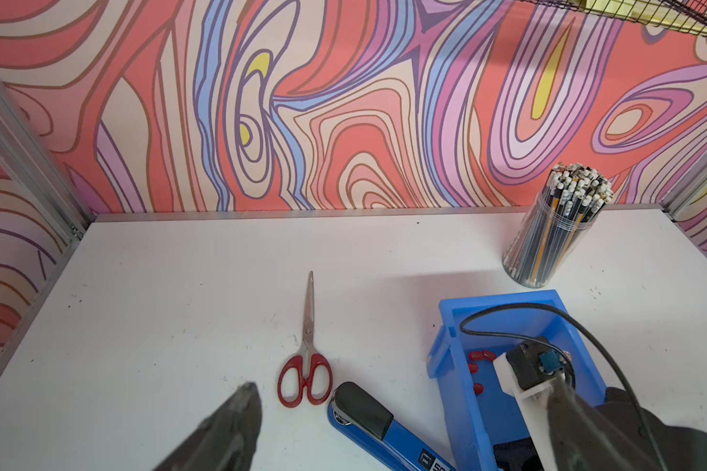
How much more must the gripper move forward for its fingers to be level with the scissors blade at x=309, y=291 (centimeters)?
About 31.5 cm, forward only.

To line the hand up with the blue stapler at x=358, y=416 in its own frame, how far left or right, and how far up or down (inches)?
The gripper should go 1.7 in to the left and 8.9 in down.

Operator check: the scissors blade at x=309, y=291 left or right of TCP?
left

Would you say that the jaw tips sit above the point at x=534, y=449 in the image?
Yes.

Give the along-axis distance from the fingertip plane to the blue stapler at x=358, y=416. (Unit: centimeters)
Roughly 14.4 cm.

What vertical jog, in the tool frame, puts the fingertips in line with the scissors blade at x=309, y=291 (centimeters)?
Shift 21.6 cm down.

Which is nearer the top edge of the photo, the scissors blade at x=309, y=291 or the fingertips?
The scissors blade at x=309, y=291 is nearer the top of the photo than the fingertips.

